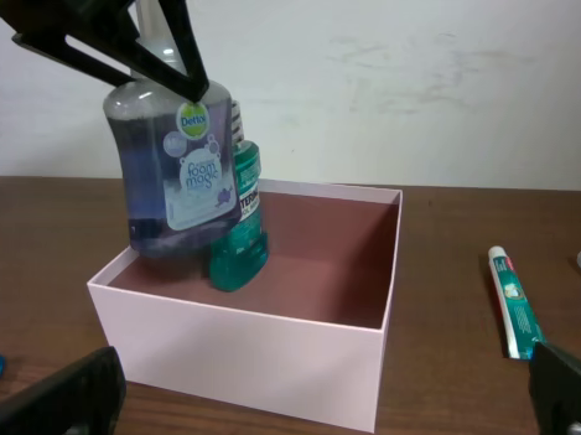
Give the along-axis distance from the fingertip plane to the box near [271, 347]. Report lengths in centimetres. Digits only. 11.5
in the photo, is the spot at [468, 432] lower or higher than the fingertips Lower
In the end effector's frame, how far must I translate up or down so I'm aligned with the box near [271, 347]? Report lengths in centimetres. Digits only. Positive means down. 9.7
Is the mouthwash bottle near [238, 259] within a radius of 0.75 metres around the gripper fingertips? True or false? True
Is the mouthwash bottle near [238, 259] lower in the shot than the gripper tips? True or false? False
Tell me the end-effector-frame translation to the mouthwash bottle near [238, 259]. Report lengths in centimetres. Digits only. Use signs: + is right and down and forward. -7.6, 12.2, 26.2
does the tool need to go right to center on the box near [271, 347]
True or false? False
